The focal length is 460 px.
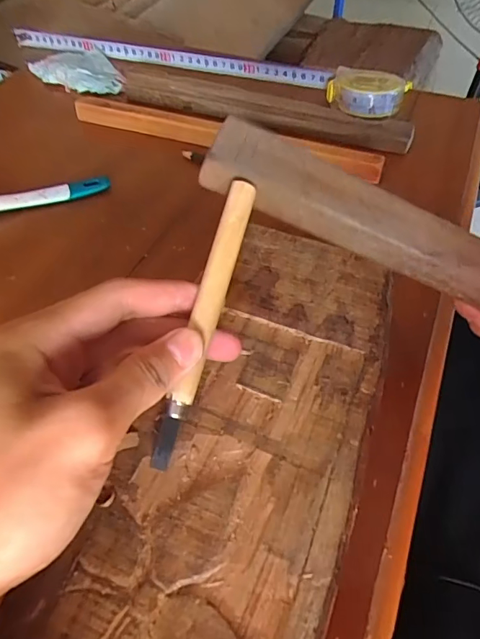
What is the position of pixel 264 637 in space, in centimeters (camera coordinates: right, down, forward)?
(0.8, 10.8, 15.4)

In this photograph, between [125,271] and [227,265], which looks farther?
[125,271]

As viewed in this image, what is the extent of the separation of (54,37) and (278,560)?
629 millimetres

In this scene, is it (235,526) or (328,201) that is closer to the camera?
(235,526)

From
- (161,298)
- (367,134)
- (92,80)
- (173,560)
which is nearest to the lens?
(173,560)

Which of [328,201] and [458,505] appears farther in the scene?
[458,505]

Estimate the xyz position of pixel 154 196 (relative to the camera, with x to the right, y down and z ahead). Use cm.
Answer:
(-7.0, -10.1, 37.3)

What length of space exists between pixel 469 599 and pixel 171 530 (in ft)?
0.777

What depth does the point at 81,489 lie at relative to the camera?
0.439 feet

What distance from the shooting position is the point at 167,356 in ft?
0.586

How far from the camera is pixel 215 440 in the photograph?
0.196 metres

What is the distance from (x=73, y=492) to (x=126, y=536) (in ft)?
0.168

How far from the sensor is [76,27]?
3.351 feet

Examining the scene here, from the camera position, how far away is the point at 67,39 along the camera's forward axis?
552 mm

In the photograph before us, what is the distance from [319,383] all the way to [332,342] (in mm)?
26

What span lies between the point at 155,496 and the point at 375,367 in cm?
11.7

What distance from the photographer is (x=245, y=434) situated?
197 millimetres

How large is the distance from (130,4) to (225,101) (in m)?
1.102

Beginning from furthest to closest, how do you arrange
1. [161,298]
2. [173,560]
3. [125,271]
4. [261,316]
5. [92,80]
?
[92,80]
[125,271]
[261,316]
[161,298]
[173,560]

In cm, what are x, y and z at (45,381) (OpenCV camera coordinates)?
(-6.6, 2.1, 15.4)

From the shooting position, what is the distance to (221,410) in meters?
0.205

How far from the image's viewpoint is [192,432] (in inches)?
7.77

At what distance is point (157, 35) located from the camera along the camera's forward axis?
985 millimetres
